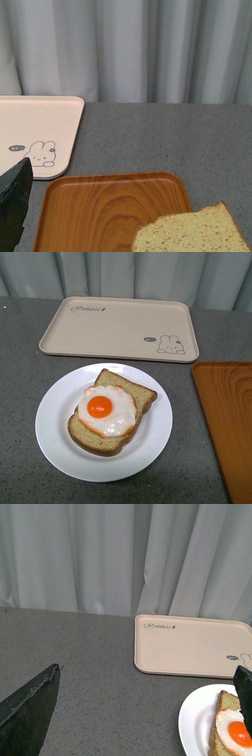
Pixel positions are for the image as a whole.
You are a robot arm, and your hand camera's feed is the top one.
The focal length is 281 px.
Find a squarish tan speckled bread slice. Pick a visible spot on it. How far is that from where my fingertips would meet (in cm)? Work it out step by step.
Where the fingertips would meet: at (141, 164), depth ≈ 10.0 cm
Squarish tan speckled bread slice: at (193, 238), depth ≈ 34.6 cm
Ahead = object depth - fingertip depth = 34.6 - 10.0 = 24.6 cm
Right of the fingertips ≈ 8.5 cm
Down from the fingertips ≈ 14.9 cm
Straight-line distance = √(ahead² + right² + down²) = √(24.6² + 8.5² + 14.9²) = 30.0 cm
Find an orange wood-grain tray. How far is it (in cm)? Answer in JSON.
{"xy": [97, 218], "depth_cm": 40.2}
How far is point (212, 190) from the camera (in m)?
0.45
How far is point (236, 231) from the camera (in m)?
0.35
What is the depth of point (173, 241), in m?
0.35
